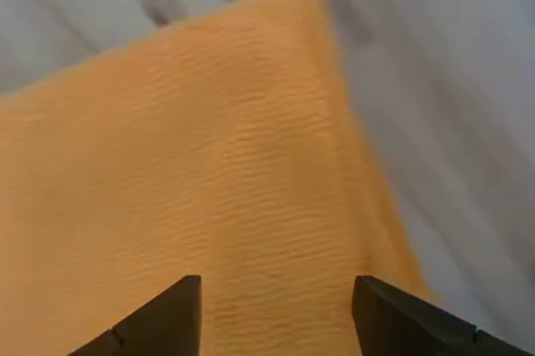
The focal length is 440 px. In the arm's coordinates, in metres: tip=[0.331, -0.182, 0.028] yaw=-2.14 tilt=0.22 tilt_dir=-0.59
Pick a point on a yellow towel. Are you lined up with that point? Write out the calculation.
Yellow towel: pixel (174, 162)
Going straight down, the gripper lands at: (269, 263)
Error right in the image ≈ -0.030 m
Error up in the image ≈ 0.032 m
Image right, in the arm's axes = (cos(yaw), sin(yaw)) = (cos(-2.14), sin(-2.14)) = (-0.539, -0.842)
Image up, in the arm's axes = (-sin(yaw), cos(yaw)) = (0.842, -0.539)
Move = error right × image right + error up × image up = -0.030 × (-0.539, -0.842) + 0.032 × (0.842, -0.539) = (0.043, 0.008) m
New position = tip + move = (0.331, -0.182) + (0.043, 0.008) = (0.374, -0.174) m
Distance to move = √(0.043² + 0.008²) = 0.044 m
Lined up (within 0.02 m)? 0.044 ≥ 0.02, so no
